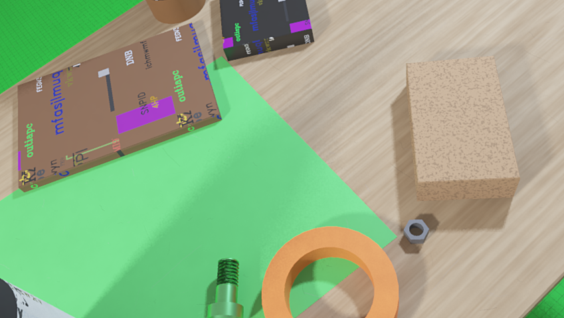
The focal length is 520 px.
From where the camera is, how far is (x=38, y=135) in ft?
2.019

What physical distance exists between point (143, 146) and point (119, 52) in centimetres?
15.4

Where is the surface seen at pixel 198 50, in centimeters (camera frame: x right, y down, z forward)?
(-10.2, -13.3, 64.0)

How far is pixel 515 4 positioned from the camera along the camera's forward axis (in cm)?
59.7

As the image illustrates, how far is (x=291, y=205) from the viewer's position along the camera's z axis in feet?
1.685

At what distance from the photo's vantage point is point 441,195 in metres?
0.479

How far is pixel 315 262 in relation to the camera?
478mm

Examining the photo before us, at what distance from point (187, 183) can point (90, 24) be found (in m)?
1.442

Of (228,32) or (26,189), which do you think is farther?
(228,32)

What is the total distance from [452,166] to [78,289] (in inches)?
14.67

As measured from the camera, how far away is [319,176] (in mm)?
525

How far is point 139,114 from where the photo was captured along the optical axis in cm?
60.2

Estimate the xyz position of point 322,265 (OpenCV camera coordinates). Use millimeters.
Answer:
(37, 96, 475)

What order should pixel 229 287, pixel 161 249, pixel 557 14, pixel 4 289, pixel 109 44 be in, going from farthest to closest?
1. pixel 109 44
2. pixel 557 14
3. pixel 161 249
4. pixel 229 287
5. pixel 4 289

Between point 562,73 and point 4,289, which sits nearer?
point 4,289

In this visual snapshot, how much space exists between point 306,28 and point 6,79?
4.778ft

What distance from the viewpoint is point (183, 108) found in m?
0.595
